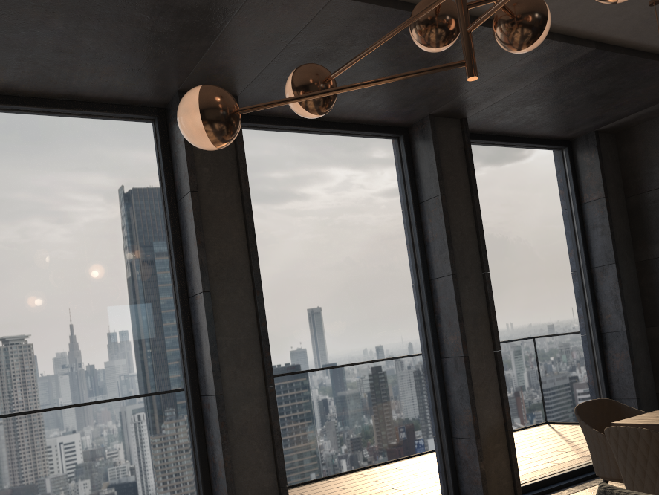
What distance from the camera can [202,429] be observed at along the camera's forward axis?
388 centimetres

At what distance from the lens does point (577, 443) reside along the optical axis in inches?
219

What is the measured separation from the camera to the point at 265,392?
390cm

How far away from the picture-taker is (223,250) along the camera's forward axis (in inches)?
156

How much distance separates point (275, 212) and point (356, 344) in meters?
1.08

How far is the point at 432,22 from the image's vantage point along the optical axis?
7.89 ft

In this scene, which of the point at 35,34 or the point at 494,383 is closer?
the point at 35,34

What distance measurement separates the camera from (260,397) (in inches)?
152

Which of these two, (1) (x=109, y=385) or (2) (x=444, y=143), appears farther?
(2) (x=444, y=143)

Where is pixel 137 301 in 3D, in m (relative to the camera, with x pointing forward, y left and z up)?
(3.89, 1.14, -0.32)

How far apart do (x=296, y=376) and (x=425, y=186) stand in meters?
1.78

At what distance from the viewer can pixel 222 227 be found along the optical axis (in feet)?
13.1

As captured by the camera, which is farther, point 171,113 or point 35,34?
point 171,113

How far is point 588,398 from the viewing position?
5.73 meters

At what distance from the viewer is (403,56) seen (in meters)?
3.95

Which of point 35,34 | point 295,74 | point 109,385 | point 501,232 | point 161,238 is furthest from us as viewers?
point 501,232

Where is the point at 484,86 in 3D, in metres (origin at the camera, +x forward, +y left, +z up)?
(4.59, -1.05, 1.08)

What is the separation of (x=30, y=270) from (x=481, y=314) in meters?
3.09

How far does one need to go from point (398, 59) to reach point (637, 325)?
350 cm

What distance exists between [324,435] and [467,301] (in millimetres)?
1470

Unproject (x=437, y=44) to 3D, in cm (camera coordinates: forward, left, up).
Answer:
(245, -39, 73)

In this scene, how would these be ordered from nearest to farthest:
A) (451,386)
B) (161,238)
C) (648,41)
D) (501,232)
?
(161,238) → (648,41) → (451,386) → (501,232)

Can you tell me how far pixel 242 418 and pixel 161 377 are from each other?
0.55 meters
